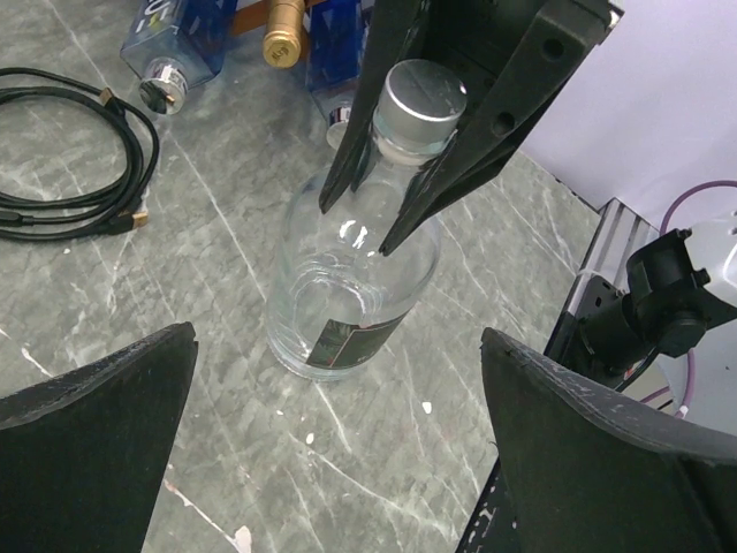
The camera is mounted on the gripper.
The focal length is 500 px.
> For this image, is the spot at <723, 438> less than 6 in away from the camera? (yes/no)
Yes.
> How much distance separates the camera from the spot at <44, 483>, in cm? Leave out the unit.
7.7
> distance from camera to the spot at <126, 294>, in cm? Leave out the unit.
36.3
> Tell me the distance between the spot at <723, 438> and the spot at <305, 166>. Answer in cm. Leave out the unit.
47.3
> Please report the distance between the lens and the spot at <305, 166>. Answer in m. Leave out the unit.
0.511
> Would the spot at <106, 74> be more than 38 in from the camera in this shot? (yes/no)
No.
